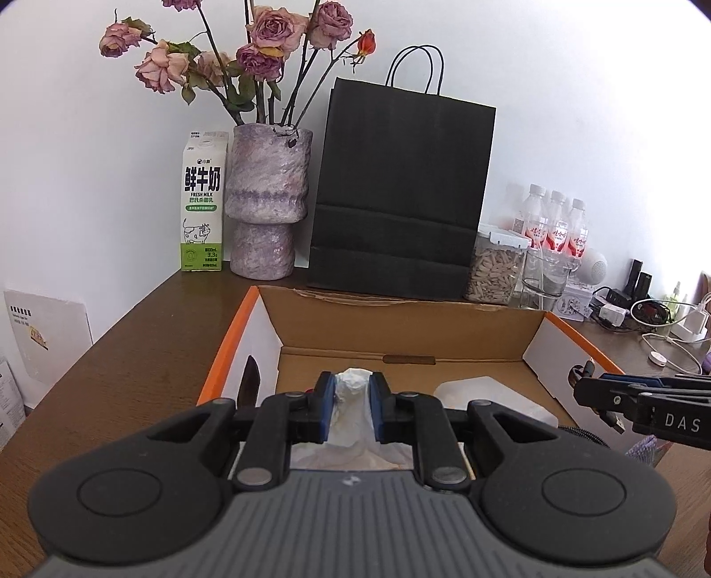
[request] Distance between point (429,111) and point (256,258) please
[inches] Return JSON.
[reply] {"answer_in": 13.7}
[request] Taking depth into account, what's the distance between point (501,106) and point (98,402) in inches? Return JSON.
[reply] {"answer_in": 29.1}
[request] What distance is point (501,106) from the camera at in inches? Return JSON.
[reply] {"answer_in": 20.2}
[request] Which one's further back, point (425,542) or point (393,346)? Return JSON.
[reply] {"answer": "point (393,346)"}
